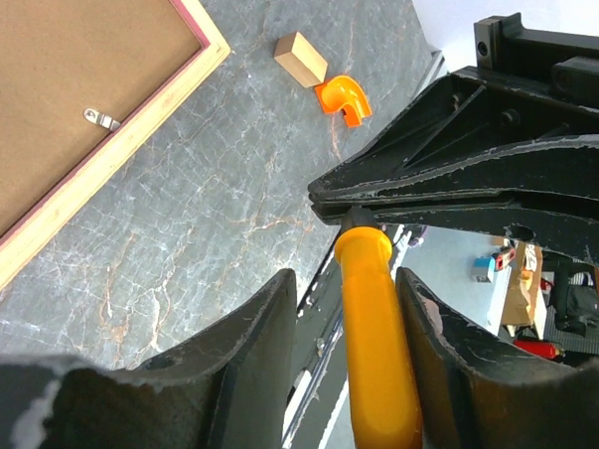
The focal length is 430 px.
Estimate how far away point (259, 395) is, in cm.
8.5
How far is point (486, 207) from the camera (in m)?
0.15
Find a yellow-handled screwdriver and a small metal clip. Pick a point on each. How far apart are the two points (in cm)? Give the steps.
Yellow-handled screwdriver: at (381, 382), depth ≈ 9.7 cm
Small metal clip: at (95, 117), depth ≈ 26.7 cm
Gap across the image ≈ 19.5 cm
Depth gap = 26.7 - 9.7 = 17.0 cm
Straight-line distance = sqrt(gap across the image^2 + depth gap^2) = sqrt(19.5^2 + 17.0^2) = 25.9 cm
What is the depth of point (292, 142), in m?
0.43
